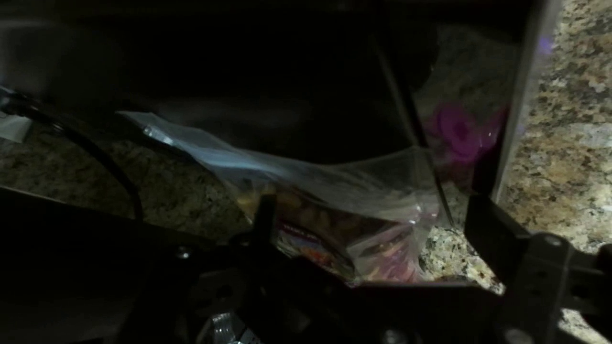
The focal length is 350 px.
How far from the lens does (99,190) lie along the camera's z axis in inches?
16.04

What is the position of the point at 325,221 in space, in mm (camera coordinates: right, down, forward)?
(10, 28, 200)

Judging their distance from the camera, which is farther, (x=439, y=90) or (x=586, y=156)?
(x=586, y=156)

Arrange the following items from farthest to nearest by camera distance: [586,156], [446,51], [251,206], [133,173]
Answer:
[133,173]
[586,156]
[251,206]
[446,51]

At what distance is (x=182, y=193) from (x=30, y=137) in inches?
7.24

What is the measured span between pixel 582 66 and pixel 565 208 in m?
0.131

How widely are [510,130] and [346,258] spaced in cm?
13.3

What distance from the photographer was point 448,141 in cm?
11.2

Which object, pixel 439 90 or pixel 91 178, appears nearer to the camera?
pixel 439 90

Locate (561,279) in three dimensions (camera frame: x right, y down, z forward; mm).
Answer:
(65, 27, 90)

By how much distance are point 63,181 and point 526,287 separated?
436 millimetres

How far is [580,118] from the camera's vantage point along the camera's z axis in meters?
0.303

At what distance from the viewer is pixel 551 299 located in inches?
3.25

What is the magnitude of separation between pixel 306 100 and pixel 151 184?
18.67 inches

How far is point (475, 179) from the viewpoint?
14.2 centimetres

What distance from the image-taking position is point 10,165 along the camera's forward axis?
1.152 feet

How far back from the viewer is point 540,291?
8.5 centimetres

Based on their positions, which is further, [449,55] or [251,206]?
[251,206]

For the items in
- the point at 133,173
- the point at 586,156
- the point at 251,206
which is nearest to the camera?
the point at 251,206

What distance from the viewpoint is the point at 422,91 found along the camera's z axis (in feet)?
0.288

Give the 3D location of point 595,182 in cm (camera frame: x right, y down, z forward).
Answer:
(23.4, 0.8, 28.7)

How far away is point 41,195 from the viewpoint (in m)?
0.371

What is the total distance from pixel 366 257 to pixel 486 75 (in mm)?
149
